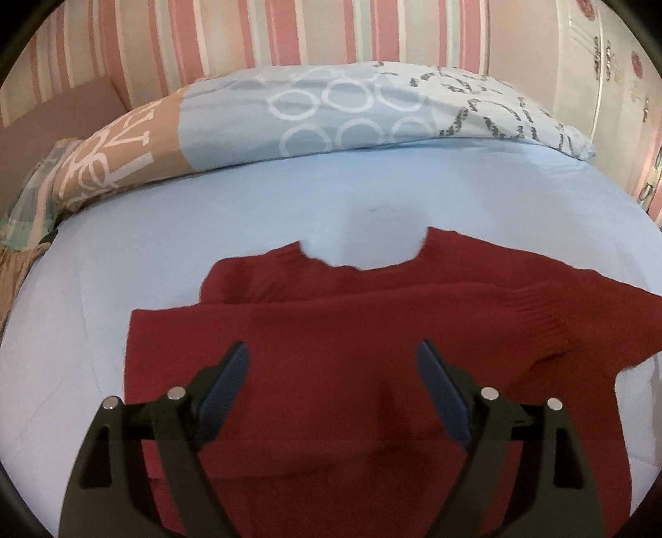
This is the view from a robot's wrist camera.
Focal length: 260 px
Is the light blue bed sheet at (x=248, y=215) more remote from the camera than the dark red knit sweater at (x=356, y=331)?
yep
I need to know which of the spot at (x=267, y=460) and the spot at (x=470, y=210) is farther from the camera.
the spot at (x=470, y=210)
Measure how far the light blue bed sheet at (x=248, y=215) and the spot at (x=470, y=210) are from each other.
approximately 29.3 cm
